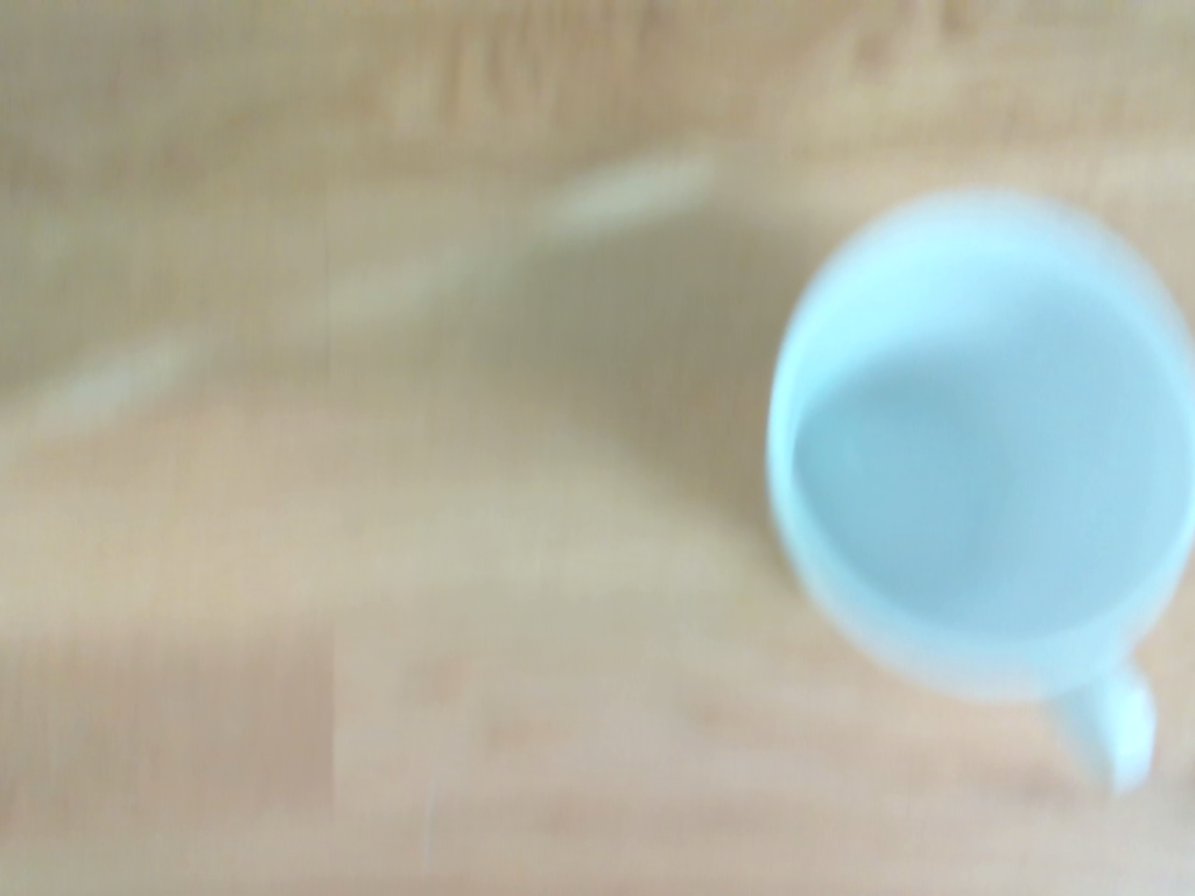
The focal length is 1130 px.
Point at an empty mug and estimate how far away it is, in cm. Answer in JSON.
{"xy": [981, 450], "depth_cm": 30.4}
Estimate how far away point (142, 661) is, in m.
0.298
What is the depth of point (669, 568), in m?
0.304
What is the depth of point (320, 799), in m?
0.293
